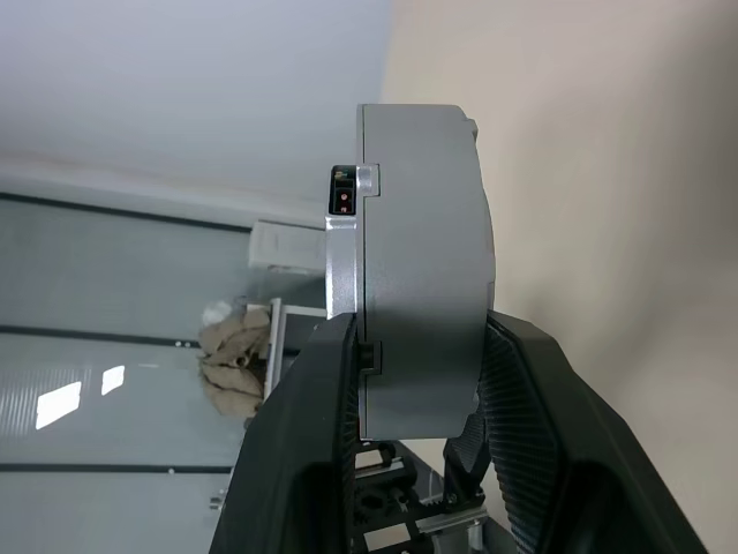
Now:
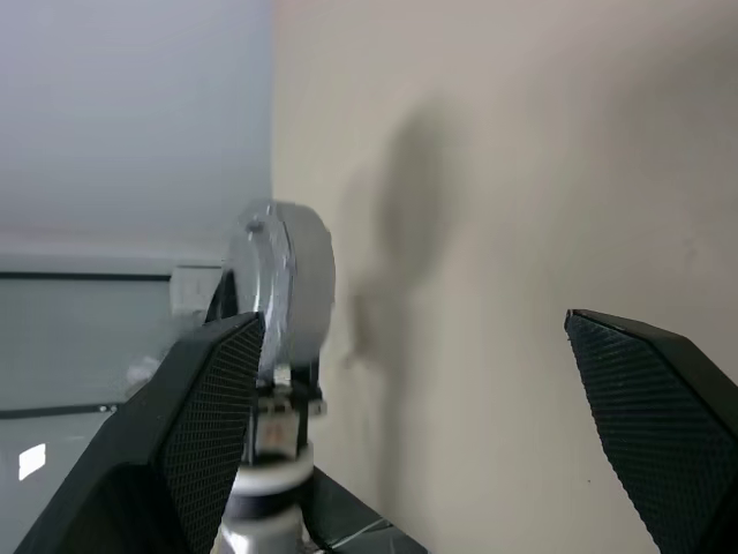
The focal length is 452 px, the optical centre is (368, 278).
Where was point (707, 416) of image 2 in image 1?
on the gripper
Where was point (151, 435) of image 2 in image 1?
on the gripper
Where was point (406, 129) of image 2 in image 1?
[570, 126]
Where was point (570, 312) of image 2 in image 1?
on the gripper
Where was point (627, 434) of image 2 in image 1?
on the gripper
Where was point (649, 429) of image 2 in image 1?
on the gripper
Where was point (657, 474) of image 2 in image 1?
on the gripper
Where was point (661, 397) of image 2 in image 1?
on the gripper
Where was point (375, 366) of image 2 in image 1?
hidden
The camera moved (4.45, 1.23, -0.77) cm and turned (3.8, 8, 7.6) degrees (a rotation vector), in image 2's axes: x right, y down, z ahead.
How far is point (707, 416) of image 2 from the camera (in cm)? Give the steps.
In image 1: it moves with the camera, so can't triangulate
Estimated depth ≈ 6.2 cm
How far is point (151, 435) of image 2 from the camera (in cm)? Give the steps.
In image 1: it moves with the camera, so can't triangulate
Estimated depth ≈ 5.8 cm
